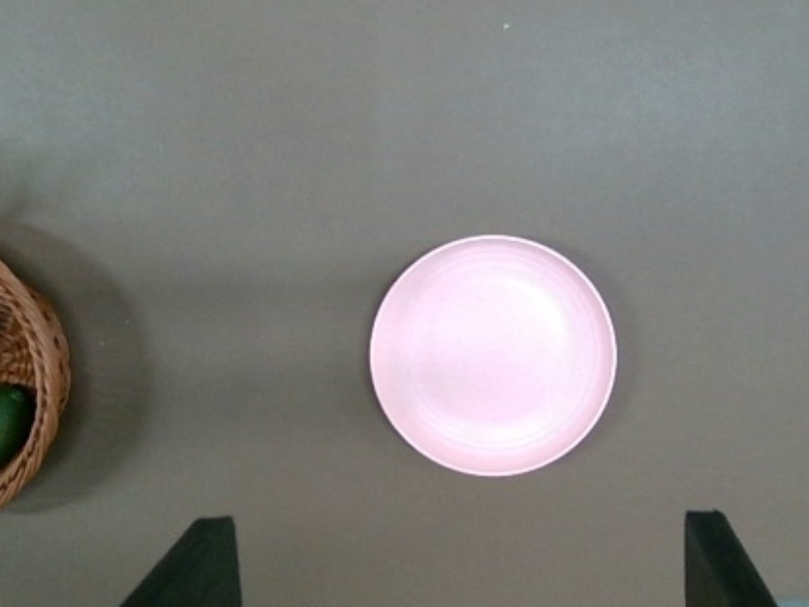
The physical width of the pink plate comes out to 7.8 inches.
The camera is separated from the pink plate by 24.6 inches.
